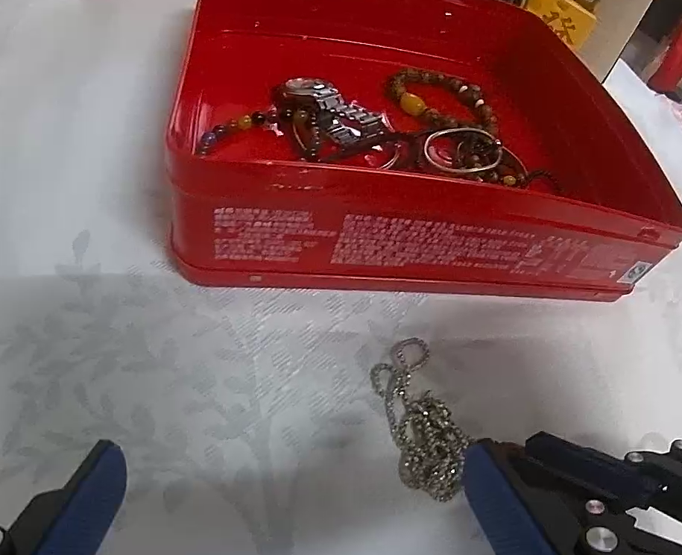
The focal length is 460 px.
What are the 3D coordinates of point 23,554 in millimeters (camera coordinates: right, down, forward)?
(-57, 50, 57)

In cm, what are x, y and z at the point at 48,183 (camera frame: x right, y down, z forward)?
(-14.2, -5.1, 19.1)

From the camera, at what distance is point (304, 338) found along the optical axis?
177mm

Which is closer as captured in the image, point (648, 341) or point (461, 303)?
point (461, 303)

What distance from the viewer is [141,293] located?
17.1cm

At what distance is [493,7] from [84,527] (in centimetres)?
39.1

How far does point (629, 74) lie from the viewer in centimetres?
51.9

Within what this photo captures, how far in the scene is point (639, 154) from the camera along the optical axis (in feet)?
0.734

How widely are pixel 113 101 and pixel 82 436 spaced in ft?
0.633

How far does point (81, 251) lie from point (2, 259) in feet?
0.131

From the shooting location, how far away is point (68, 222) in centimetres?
18.1

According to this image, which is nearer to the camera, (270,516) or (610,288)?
(270,516)

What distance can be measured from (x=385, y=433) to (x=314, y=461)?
0.029 metres

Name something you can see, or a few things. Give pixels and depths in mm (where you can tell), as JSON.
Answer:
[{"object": "metal watch", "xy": [331, 110], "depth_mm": 237}, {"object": "tin", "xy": [411, 252], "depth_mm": 176}, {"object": "chain", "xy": [423, 432]}, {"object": "brown bead bracelet", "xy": [442, 92]}]

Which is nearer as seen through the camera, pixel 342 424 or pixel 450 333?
pixel 342 424

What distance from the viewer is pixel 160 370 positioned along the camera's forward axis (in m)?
0.156

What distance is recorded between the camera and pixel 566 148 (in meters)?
0.285

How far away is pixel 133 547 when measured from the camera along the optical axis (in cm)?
12.0
